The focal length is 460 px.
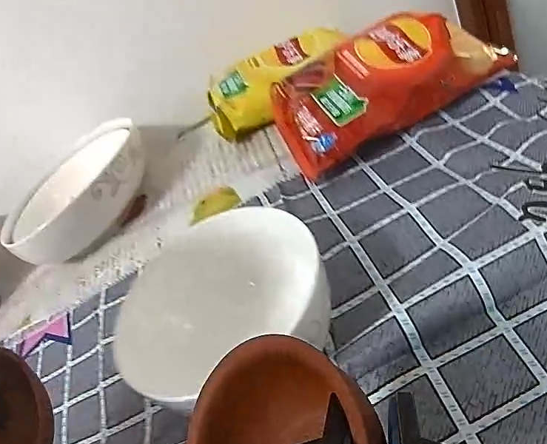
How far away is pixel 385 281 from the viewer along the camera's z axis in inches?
10.12

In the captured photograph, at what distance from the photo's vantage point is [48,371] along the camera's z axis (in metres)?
0.352

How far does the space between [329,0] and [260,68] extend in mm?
155

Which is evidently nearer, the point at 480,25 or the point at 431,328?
the point at 431,328

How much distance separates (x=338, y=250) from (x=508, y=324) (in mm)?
118

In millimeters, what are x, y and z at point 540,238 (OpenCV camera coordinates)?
(139, 6, 211)

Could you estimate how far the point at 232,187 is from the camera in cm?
40.4

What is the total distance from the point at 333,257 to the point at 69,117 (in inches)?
17.06

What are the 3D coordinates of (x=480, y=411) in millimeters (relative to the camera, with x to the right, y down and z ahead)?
(90, 83, 174)

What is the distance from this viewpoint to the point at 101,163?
54.5 centimetres

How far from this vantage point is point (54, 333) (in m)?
0.383

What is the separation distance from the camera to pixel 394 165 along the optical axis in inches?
13.38

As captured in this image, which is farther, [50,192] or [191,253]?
[50,192]

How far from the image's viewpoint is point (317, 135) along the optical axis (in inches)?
13.35

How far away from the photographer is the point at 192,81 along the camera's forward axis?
55.8cm

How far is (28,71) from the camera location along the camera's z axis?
0.499m

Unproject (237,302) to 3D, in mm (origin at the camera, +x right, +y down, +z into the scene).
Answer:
(-22, 47, 270)

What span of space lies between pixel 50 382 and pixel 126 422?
116mm

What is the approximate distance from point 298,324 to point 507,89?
287mm

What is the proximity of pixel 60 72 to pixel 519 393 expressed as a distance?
578 millimetres

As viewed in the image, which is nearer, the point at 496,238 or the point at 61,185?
the point at 496,238

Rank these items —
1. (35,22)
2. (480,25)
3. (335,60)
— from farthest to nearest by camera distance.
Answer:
(480,25), (35,22), (335,60)

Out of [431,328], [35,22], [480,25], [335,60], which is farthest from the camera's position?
[480,25]
